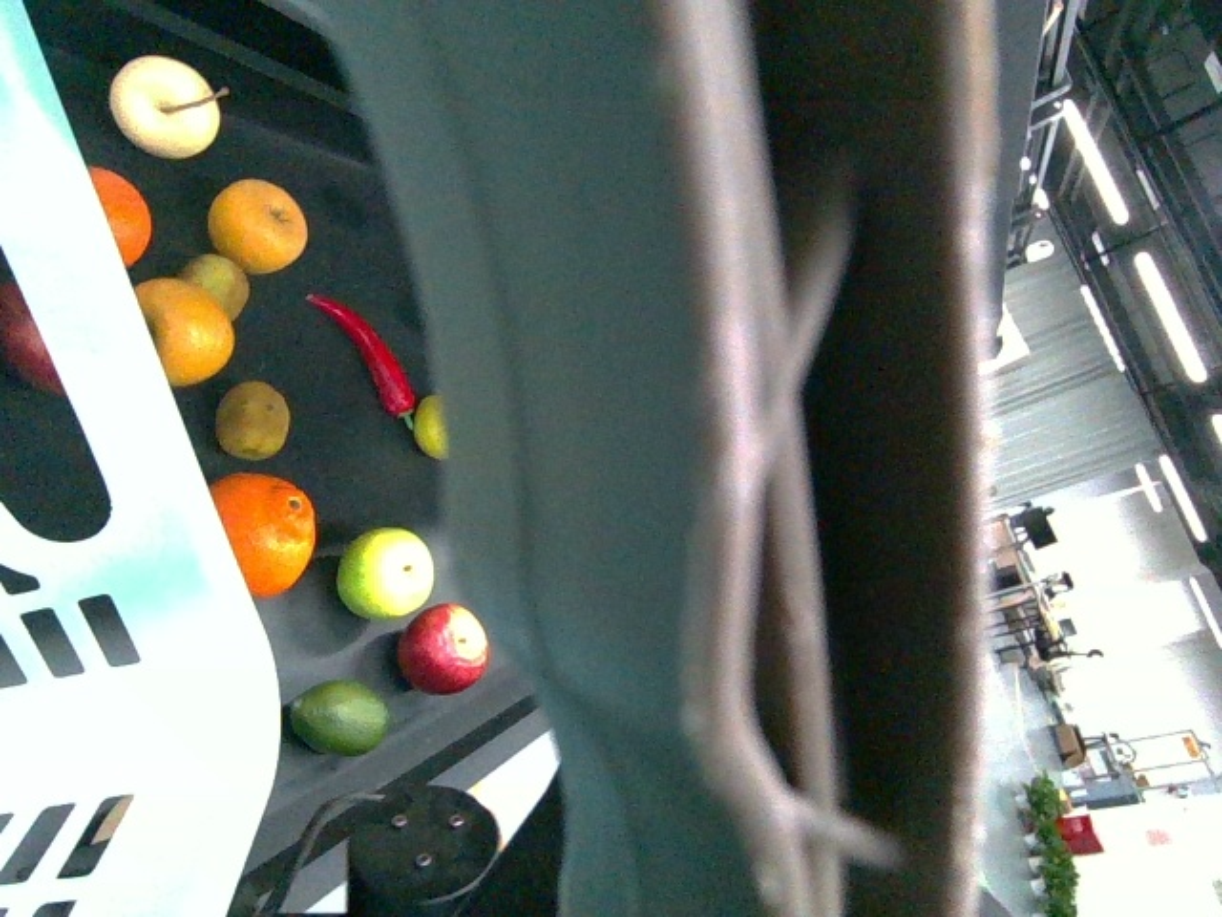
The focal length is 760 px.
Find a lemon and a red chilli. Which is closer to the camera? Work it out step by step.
Lemon: at (252, 415), depth ~ 60.4 cm
Red chilli: at (396, 392), depth ~ 78.3 cm
Compare the depths: 60.4 < 78.3
Closer to the camera: lemon
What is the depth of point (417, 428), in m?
0.81
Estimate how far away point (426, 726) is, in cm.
69.2
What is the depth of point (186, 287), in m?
0.56
